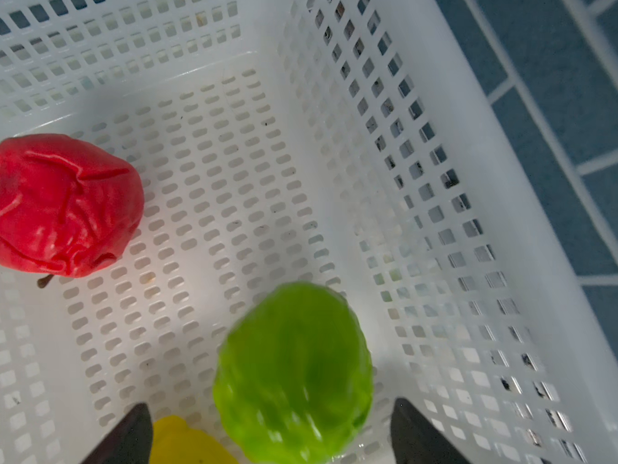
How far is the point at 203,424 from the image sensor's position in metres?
0.18

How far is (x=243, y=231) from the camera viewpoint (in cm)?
21.2

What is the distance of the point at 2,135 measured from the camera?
0.18m

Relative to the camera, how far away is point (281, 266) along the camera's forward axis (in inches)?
8.25

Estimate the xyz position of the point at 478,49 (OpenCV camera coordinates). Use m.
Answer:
(0.110, -0.114, 0.229)

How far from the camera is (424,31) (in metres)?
0.14

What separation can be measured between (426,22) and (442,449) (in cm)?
14.1

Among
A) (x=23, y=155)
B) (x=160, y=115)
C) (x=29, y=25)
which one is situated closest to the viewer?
(x=23, y=155)

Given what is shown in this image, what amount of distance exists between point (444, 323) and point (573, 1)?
169 millimetres

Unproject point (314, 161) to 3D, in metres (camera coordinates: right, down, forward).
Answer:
(0.002, -0.048, 0.231)

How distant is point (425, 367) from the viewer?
19.8cm

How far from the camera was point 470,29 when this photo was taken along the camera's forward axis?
0.23 metres

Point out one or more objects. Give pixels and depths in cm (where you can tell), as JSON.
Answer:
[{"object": "red fruit", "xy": [62, 205], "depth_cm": 12.5}, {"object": "white perforated basket", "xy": [58, 24], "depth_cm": 15.2}, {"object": "yellow fruit", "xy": [196, 461]}, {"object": "blurred green fruit", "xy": [295, 377]}]

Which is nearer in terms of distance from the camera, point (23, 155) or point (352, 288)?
point (23, 155)

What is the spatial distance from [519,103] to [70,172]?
0.862ft

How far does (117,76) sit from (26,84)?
53 millimetres

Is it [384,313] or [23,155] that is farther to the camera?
[384,313]

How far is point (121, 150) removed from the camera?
0.668ft
